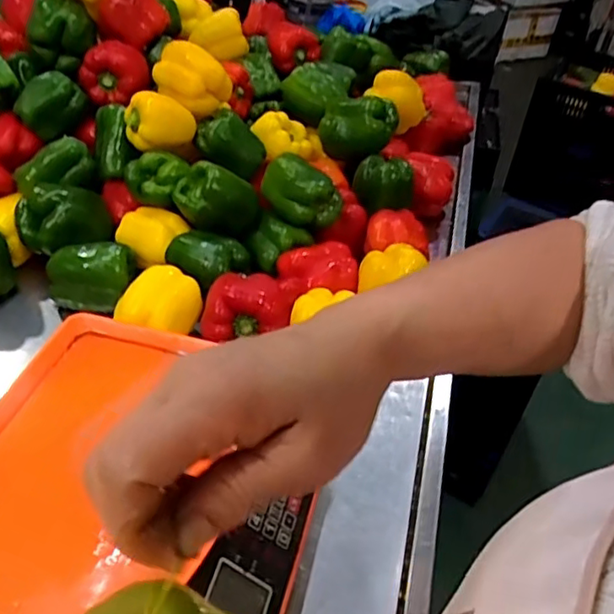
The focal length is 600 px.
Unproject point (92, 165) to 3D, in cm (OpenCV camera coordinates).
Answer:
(-29.5, -19.4, 82.1)

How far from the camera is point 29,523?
1.475 feet

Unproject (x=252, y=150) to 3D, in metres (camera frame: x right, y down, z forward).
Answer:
(-0.077, -0.220, 0.840)

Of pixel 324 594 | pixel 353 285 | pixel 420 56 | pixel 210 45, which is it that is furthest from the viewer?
pixel 420 56

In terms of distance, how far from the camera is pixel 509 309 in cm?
31.9

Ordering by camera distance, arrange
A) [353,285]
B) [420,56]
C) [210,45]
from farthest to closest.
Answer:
[420,56]
[210,45]
[353,285]

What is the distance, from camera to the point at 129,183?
796mm

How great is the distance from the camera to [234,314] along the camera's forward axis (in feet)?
2.218

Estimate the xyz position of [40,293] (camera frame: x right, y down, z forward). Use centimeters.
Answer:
(-36.3, -1.8, 81.3)

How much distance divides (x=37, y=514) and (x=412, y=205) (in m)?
0.670

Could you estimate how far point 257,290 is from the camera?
67.7 cm

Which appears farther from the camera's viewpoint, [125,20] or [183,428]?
[125,20]

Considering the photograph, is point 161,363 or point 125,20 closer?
point 161,363

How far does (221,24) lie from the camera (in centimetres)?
100.4

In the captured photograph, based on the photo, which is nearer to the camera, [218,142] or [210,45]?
[218,142]

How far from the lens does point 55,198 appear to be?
2.497 feet

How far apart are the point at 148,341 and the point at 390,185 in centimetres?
44.9

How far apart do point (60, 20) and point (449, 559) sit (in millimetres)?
1349

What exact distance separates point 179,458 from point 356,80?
0.917 meters

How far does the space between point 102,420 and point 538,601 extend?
403mm

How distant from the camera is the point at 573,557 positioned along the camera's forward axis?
0.755 feet

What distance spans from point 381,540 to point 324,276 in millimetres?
318

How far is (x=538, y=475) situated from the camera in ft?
5.006
